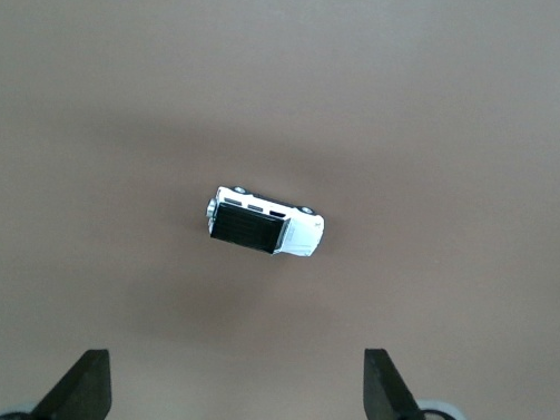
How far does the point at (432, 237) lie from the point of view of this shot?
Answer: Approx. 51.6 cm.
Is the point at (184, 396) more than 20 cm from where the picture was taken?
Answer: Yes.
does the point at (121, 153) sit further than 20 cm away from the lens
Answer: Yes.
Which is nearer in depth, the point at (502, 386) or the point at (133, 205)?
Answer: The point at (133, 205).
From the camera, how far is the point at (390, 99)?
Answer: Approx. 45.9 cm.
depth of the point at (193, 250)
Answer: Approx. 51.4 cm.
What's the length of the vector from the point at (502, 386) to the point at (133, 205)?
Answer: Approx. 53.5 cm.
